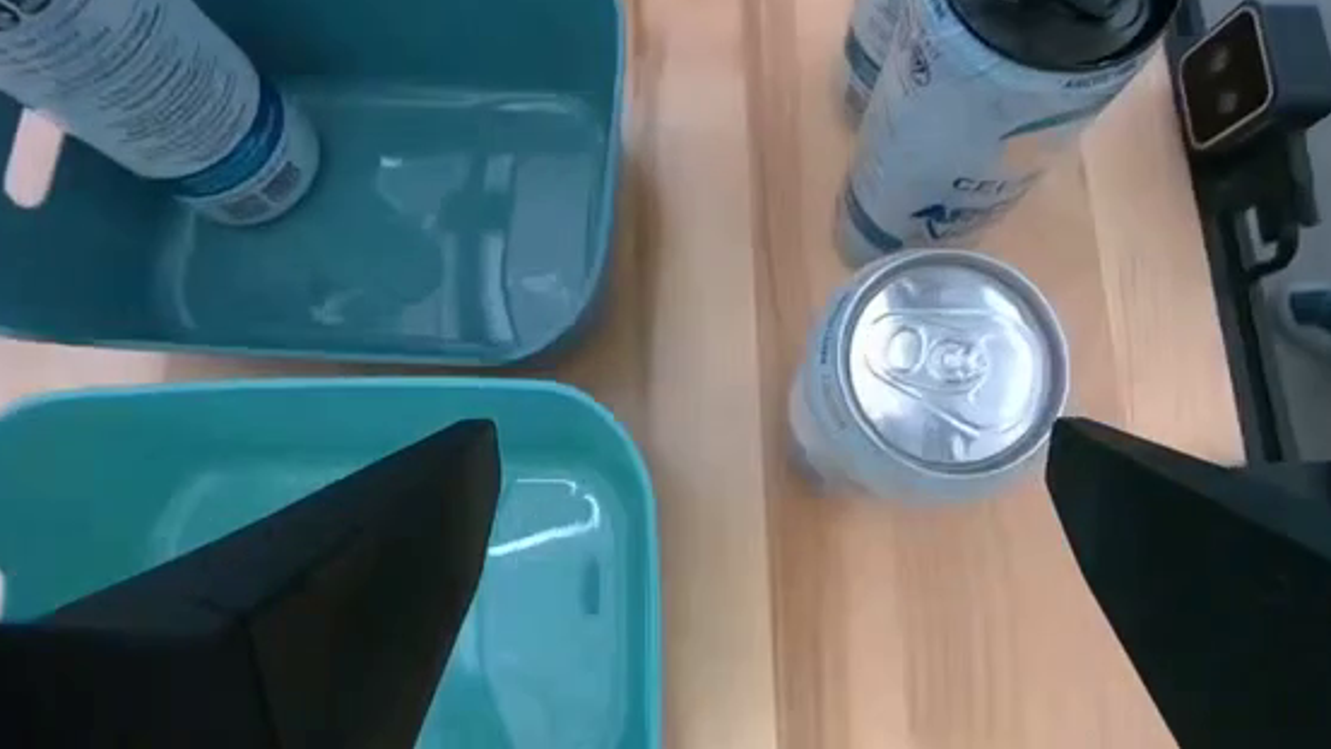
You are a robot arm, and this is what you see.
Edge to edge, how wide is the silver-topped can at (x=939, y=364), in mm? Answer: 60 mm
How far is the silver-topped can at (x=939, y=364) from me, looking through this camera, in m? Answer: 0.180 m
